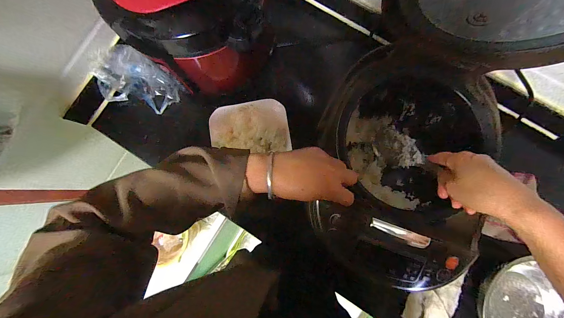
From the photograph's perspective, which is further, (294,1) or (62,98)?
(294,1)

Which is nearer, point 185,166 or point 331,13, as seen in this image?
point 185,166

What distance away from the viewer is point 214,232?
584 mm

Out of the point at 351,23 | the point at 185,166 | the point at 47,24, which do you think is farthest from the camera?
the point at 351,23

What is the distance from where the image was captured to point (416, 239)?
1.010 ft

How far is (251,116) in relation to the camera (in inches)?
20.77

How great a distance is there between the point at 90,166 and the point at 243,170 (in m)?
0.627

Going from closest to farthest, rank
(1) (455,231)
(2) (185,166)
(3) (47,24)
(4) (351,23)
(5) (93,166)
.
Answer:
1. (2) (185,166)
2. (1) (455,231)
3. (3) (47,24)
4. (4) (351,23)
5. (5) (93,166)

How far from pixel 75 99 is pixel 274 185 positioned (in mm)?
554

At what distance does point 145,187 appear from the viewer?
266 millimetres

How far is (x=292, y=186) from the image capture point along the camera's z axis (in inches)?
10.77

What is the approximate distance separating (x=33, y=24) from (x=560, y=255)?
31.60 inches

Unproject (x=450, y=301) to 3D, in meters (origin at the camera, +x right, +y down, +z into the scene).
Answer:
(0.344, 0.289, 0.487)

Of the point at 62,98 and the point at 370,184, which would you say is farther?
the point at 62,98

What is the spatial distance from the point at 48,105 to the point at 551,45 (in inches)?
32.79

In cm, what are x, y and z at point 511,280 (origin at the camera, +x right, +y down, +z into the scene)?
(50.3, 26.5, 52.5)

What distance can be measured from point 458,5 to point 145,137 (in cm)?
65.0

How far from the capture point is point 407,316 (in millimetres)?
504

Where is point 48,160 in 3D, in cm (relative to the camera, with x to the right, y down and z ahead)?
(-50.5, 0.4, 51.8)

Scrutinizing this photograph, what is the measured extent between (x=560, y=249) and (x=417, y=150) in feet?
0.672

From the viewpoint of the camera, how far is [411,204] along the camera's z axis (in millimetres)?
434

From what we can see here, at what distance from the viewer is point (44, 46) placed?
17.84 inches

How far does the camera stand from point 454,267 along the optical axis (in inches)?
12.33
